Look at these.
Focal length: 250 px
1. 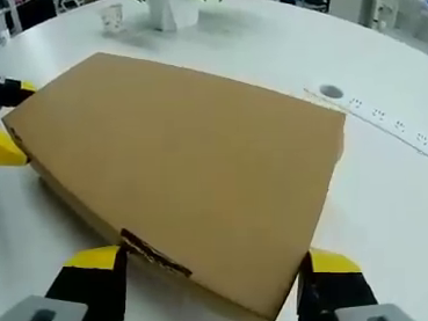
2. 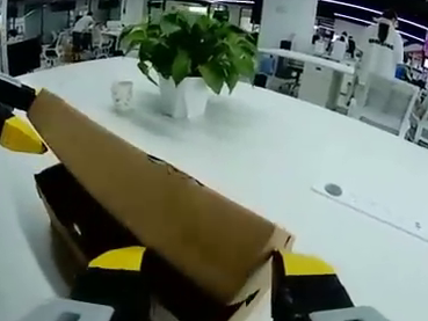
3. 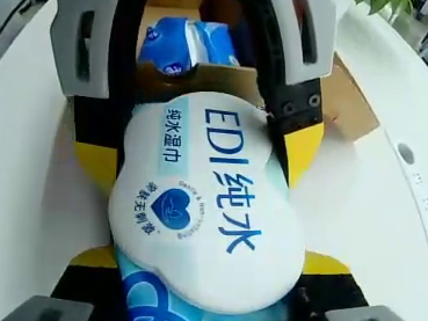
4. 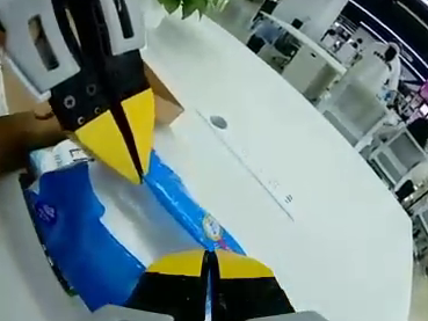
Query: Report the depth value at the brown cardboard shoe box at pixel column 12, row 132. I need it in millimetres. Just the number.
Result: 193
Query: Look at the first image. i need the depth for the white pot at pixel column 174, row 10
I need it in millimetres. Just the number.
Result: 530
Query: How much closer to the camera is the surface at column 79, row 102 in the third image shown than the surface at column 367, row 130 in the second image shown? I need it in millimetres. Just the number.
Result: 702
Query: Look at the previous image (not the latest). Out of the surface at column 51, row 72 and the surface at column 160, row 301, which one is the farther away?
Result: surface at column 51, row 72
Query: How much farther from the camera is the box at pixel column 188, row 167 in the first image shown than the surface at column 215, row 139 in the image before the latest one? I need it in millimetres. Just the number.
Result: 21
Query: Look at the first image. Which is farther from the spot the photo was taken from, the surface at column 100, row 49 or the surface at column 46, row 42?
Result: surface at column 46, row 42
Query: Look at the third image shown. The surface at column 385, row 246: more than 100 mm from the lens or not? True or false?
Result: true
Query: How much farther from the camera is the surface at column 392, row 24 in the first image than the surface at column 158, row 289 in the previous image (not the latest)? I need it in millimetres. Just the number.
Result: 1184
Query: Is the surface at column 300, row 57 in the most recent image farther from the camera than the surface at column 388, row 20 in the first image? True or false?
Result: true
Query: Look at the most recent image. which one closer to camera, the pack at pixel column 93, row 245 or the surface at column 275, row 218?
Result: pack at pixel column 93, row 245
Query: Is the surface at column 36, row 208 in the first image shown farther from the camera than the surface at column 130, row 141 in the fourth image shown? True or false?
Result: true
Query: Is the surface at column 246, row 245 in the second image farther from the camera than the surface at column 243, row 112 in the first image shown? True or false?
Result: false
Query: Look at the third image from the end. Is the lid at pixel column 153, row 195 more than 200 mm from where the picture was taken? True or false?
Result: false
